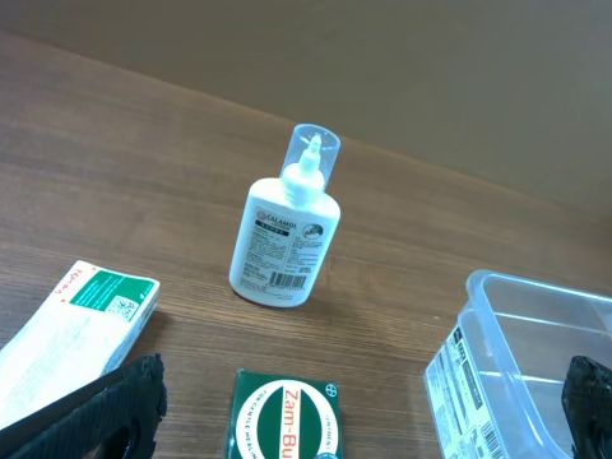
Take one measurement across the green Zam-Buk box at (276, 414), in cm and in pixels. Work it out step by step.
Physical span ≈ 5.8 cm
Edge pixels: (231, 414), (338, 414)
Apparent span = 338 − 231 = 107 px
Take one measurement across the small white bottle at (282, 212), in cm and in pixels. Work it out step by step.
Physical span ≈ 6.0 cm
Edge pixels: (247, 201), (335, 230)
Apparent span = √((335 − 247)² + (230 − 201)²) = 93 px
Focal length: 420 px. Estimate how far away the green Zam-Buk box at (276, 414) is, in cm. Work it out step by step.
Distance = focal length × physical span ÷ apparent span = 420 × 5.8 ÷ 107 = 22.8 cm
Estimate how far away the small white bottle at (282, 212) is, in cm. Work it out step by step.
Distance = focal length × physical span ÷ apparent span = 420 × 6.0 ÷ 93 = 27.1 cm
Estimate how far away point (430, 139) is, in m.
0.625
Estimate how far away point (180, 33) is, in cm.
50.3
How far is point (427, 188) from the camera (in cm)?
57.7
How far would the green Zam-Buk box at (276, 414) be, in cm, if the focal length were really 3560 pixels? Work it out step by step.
Distance = focal length × physical span ÷ apparent span = 3560 × 5.8 ÷ 107 = 193.0 cm
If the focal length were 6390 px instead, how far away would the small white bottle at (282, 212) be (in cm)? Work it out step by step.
Distance = focal length × physical span ÷ apparent span = 6390 × 6.0 ÷ 93 = 412.3 cm
